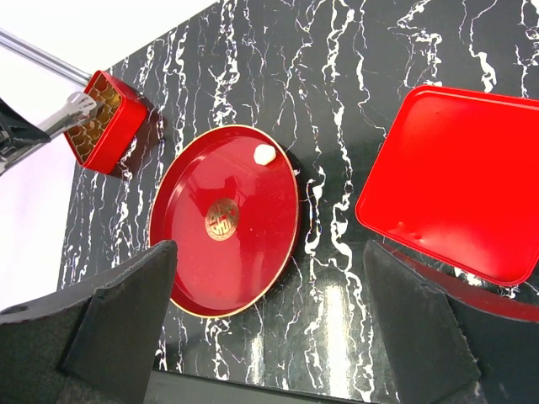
The red lid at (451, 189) should sit in the middle of the final image. Trimming is not allowed, only adding canvas: which side, left or right? right
Is it true that the red lid is anywhere but the left half of the image? yes
